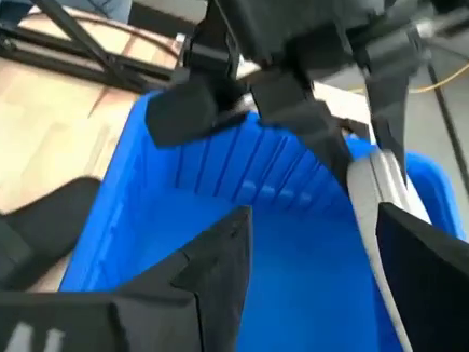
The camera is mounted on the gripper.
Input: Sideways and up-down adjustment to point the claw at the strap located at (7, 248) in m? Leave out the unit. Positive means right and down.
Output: -0.331, +0.181
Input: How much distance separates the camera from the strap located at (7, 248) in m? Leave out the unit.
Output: 0.399
